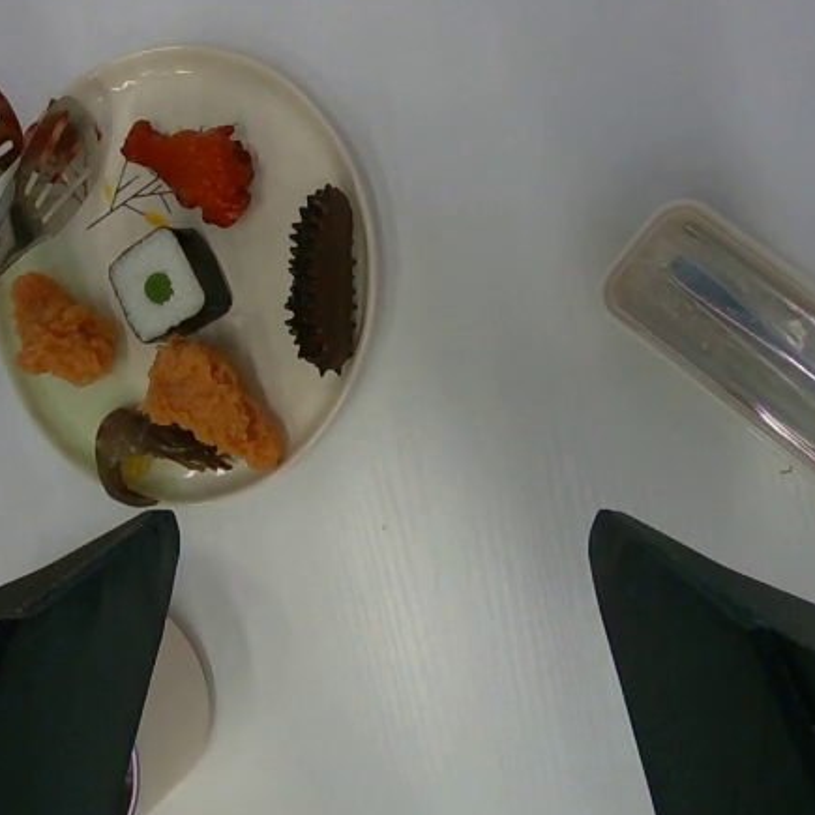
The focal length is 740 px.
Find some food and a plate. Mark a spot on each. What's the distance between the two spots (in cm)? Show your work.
Food: pixel (205, 163), depth ≈ 30.4 cm
Plate: pixel (177, 88), depth ≈ 33.4 cm
Offset in the image plane ≈ 5.0 cm
Depth offset = 33.4 - 30.4 = 3.0 cm
Distance = √(offset in the image plane² + depth offset²) = √(5.0² + 3.0²) = 5.8 cm
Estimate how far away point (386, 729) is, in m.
0.341
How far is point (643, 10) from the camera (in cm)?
27.5
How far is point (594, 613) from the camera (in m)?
0.304
